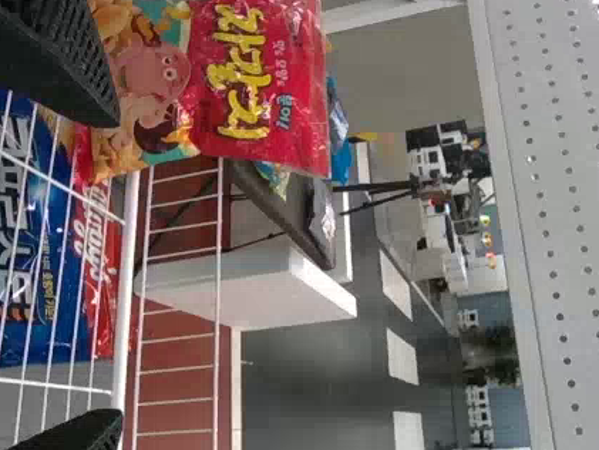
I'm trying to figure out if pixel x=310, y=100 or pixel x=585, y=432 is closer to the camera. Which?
pixel x=585, y=432
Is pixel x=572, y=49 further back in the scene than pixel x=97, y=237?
No
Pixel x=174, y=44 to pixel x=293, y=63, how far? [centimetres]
10.2
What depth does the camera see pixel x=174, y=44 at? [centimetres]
48.7
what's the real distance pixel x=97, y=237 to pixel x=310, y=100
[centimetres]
23.2
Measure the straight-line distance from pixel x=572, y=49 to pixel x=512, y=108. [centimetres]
7.1
